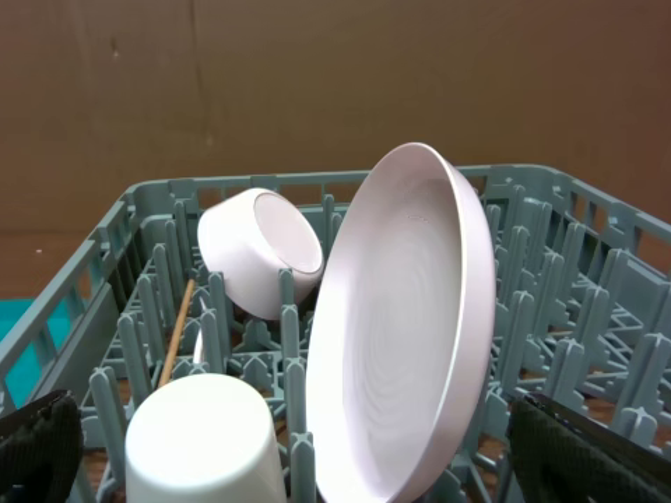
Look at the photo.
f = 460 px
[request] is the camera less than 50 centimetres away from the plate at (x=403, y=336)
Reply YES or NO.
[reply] YES
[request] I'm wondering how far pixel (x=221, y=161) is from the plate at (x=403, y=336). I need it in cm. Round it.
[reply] 42
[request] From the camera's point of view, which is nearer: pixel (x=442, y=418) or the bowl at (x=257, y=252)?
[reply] pixel (x=442, y=418)
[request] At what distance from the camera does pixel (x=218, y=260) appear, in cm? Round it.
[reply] 35
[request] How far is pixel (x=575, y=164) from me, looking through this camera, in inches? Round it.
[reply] 24
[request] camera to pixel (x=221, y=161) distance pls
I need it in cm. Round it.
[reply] 59
